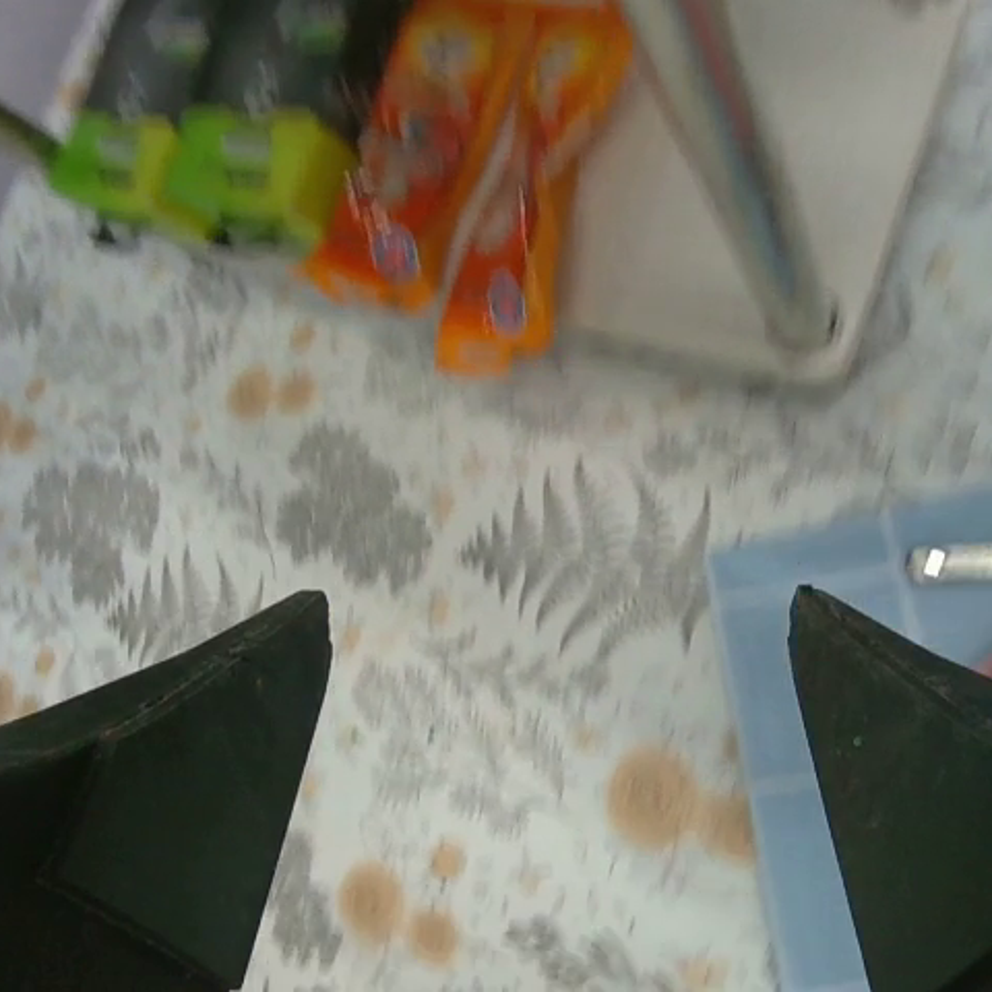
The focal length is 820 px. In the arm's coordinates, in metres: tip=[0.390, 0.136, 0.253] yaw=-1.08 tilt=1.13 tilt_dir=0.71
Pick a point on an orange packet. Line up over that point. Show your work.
Orange packet: pixel (457, 56)
Spot straight below the gripper: (791, 649)
Gap right in the picture ≈ -0.130 m
Gap up in the picture ≈ 0.286 m
Picture right, in the arm's axes = (cos(yaw), sin(yaw)) = (cos(-1.08), sin(-1.08)) = (0.471, -0.882)
Picture up, in the arm's axes = (-sin(yaw), cos(yaw)) = (0.882, 0.471)
Move = gap right · picture right + gap up · picture up = -0.130 · (0.471, -0.882) + 0.286 · (0.882, 0.471) = (0.191, 0.249) m
Target = tip + move = (0.390, 0.136) + (0.191, 0.249) = (0.581, 0.385) m
Length of the move = √(0.191² + 0.249²) = 0.314 m
Lined up before the move (within 0.02 m)? 0.314 ≥ 0.02, so no
